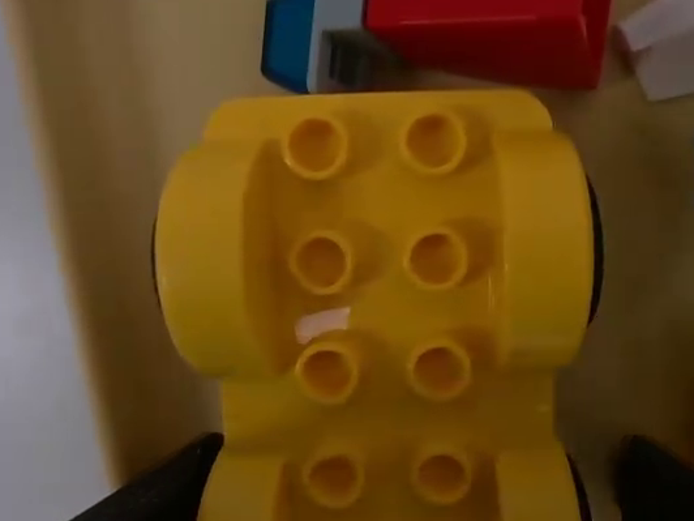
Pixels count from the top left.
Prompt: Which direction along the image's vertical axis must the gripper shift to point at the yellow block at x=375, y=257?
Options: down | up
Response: up

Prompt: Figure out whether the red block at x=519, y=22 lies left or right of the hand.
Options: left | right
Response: right

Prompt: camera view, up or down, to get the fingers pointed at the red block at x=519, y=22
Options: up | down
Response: up

